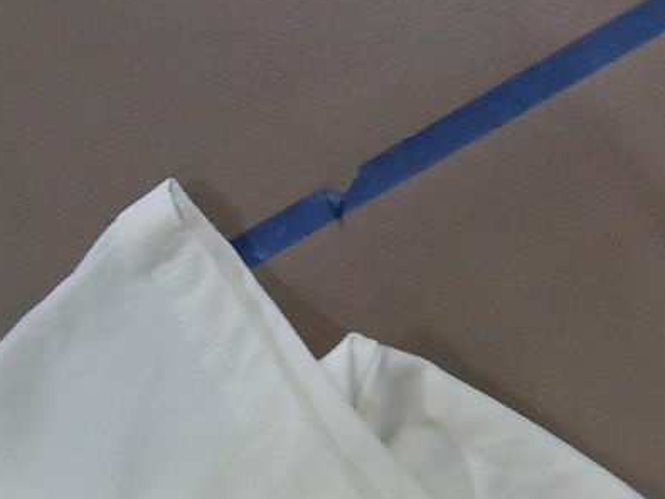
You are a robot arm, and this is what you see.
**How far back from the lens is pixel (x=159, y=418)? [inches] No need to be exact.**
9 inches

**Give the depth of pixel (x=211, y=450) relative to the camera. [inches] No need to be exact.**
9 inches

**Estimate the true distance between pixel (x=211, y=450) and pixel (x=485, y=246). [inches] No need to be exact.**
4 inches

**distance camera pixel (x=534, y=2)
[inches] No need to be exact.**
8 inches

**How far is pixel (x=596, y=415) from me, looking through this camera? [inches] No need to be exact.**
8 inches

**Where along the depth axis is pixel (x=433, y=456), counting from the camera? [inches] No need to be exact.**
8 inches

